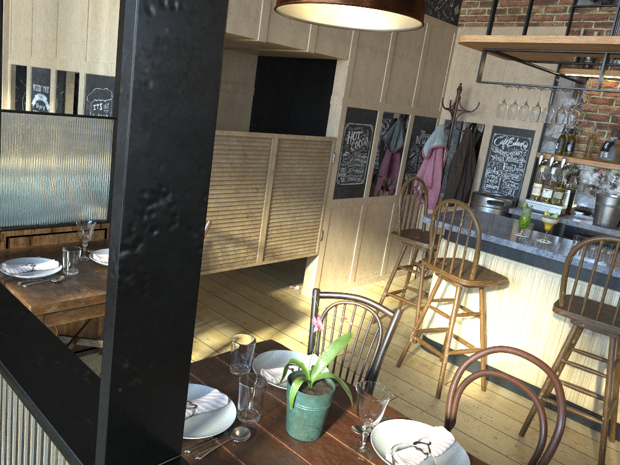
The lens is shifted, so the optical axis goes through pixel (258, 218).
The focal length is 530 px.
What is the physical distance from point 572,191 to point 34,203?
4215 millimetres

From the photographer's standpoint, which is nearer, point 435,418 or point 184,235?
point 184,235

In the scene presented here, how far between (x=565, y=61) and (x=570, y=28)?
104cm

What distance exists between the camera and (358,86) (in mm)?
4351

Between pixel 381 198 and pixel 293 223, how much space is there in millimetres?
1173

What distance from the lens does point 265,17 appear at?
3.50 metres

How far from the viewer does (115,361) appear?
268 millimetres

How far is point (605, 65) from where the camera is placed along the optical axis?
10.1ft

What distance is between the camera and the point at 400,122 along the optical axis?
4.90 m

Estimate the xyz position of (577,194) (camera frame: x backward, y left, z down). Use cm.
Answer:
(-451, -269, -20)

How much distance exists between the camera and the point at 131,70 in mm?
236

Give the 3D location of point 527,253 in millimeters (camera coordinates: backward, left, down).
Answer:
(-3309, -1665, 219)

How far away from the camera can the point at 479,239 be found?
3.02 m

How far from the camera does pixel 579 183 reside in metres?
4.49

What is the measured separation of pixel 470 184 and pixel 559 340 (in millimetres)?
2116

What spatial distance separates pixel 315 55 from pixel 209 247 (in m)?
1.72

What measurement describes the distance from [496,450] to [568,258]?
1070 mm

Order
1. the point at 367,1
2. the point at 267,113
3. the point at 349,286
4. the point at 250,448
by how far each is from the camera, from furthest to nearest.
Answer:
the point at 267,113 → the point at 349,286 → the point at 250,448 → the point at 367,1

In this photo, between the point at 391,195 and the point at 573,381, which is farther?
the point at 391,195

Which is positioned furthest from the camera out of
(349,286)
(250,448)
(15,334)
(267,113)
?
(267,113)

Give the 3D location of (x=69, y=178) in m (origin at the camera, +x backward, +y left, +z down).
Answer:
(-2.90, 1.03, -0.22)

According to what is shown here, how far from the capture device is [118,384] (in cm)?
27

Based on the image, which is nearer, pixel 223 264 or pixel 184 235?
pixel 184 235
